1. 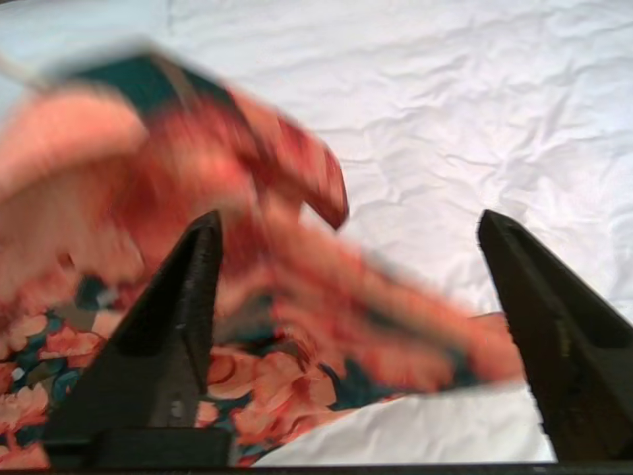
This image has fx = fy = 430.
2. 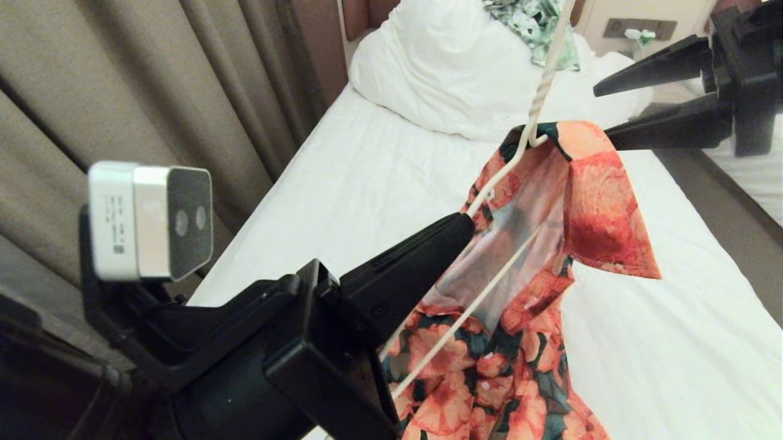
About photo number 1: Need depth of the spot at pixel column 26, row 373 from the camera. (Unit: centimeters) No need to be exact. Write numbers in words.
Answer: forty-five centimetres
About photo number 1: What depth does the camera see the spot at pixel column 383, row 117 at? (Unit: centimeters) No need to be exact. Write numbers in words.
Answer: sixty-seven centimetres
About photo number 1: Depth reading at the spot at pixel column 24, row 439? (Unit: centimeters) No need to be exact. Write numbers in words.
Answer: forty-three centimetres
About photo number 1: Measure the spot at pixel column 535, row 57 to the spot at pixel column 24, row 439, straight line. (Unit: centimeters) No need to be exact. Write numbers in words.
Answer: ninety-five centimetres
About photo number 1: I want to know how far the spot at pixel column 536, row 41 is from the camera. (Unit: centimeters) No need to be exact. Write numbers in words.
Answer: seventy-eight centimetres
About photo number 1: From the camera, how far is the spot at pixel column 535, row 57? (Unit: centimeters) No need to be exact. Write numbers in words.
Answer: seventy-seven centimetres
